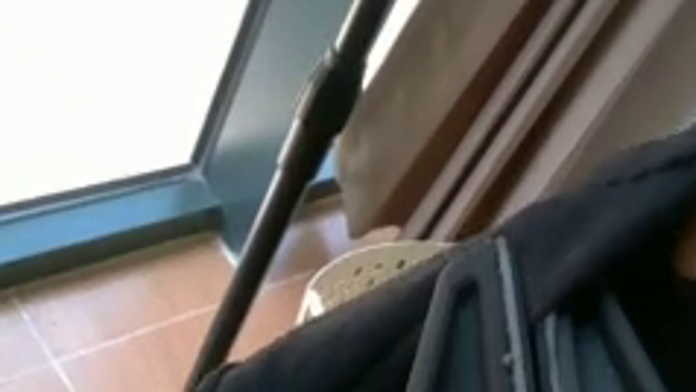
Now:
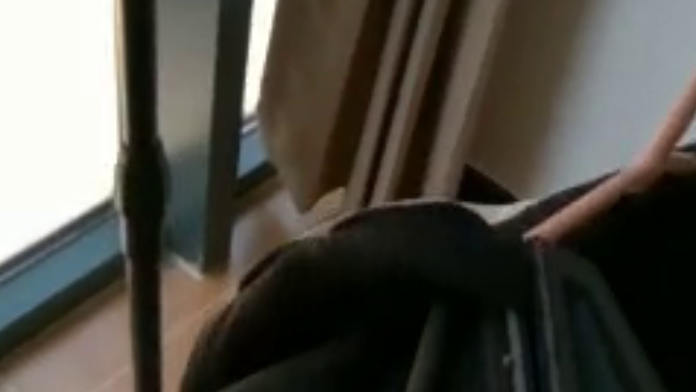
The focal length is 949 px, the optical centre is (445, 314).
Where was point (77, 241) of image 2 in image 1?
[129, 196]
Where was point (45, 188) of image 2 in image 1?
[119, 135]
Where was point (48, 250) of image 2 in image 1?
[102, 195]
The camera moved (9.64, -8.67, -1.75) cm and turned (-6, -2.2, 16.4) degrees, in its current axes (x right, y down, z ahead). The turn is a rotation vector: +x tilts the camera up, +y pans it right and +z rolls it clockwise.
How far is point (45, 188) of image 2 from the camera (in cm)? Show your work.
Match in image 1: (119, 135)
Lens distortion: small
With the camera's turn undone = (119, 135) rotated by (6, 2.2, -16.4) degrees = (101, 130)
Disparity in y = 130 - 188 = -58 px
Pixels from centre = 130 - 314 = -184 px
Depth = (focal length * move down - pixels from centre * move ahead) / disparity = (949 * (-8.67) - (-184) * (-1.75)) / (-58) = (-8227.83 - 322) / (-58) = -8549.83 / (-58) = 147.4 cm
